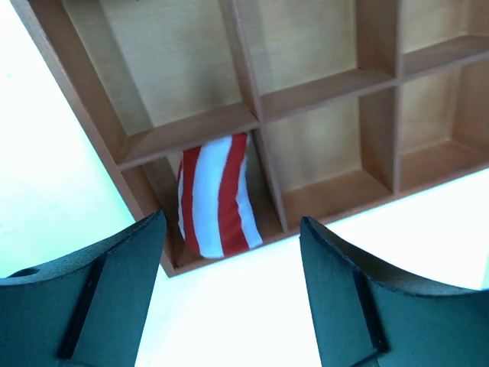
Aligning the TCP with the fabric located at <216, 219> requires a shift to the left.
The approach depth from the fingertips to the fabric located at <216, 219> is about 2.1 cm.
